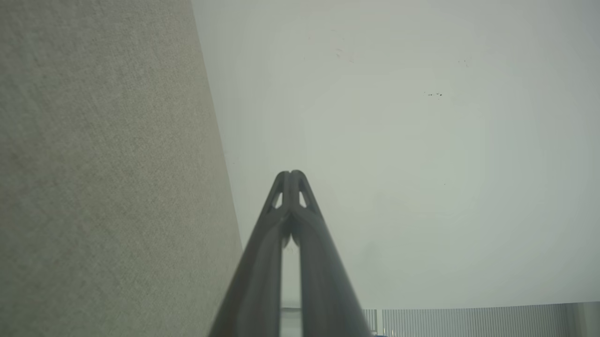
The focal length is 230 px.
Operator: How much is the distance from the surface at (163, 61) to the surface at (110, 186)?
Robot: 13.4 cm
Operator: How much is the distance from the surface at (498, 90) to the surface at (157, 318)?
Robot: 75.5 cm
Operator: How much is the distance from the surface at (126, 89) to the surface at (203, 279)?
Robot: 26.0 cm
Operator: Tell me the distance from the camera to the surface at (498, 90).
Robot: 52.1 cm
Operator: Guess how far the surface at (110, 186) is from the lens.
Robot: 16.4 cm
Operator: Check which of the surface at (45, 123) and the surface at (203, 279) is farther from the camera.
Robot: the surface at (203, 279)
